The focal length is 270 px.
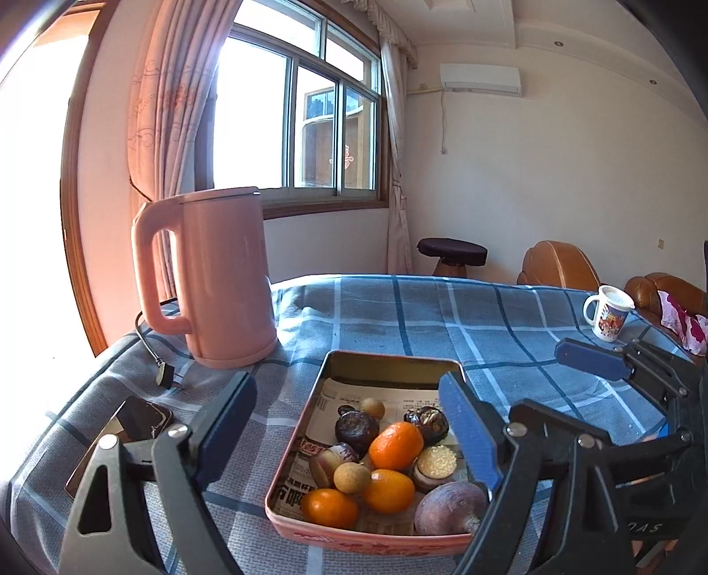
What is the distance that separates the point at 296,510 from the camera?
15.9 cm

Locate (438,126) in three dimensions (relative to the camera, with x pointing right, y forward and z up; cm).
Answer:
(89.2, 210.8, 170.6)

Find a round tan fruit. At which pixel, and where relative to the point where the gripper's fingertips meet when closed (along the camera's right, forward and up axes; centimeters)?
(352, 478), offset (0.4, 2.3, -8.2)

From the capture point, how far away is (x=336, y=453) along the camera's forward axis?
184 mm

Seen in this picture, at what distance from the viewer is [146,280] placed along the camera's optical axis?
0.790 feet

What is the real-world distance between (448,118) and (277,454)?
2.83 meters

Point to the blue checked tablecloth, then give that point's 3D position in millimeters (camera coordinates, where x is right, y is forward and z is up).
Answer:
[443,319], at (165, 440, -28)

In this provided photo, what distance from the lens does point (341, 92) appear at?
1.52m

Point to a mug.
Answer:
(609,319)

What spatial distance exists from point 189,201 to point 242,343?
0.19m

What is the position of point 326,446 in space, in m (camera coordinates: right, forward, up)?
(-0.018, 0.223, -0.132)

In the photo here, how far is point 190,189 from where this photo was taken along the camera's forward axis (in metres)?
0.85

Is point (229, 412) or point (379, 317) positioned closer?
point (229, 412)

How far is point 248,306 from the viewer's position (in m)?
0.33

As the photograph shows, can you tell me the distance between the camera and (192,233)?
26.6 centimetres

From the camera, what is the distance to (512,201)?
201.5 cm

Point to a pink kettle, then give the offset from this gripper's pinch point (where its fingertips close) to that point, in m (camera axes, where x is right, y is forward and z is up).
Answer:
[221, 279], offset (-0.150, 0.172, 0.063)

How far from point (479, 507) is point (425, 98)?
117.26 inches

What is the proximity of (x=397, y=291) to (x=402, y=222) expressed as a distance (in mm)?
2107

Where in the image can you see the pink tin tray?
[310,538]

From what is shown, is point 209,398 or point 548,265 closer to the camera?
point 209,398

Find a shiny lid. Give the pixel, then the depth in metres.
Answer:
(223,194), 0.261 metres

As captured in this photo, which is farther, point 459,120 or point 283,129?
point 459,120
